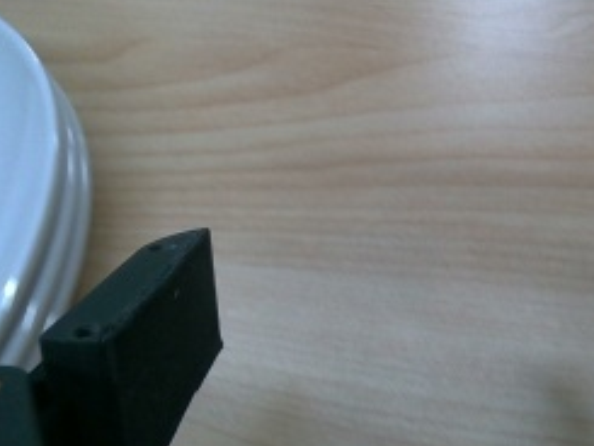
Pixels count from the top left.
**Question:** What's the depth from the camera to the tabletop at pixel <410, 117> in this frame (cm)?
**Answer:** 16.0

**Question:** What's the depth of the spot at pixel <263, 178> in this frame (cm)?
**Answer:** 15.7

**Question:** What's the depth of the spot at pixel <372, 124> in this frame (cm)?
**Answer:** 16.1

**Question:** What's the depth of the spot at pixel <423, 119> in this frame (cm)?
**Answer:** 15.8

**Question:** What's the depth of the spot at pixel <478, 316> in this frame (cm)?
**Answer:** 12.2

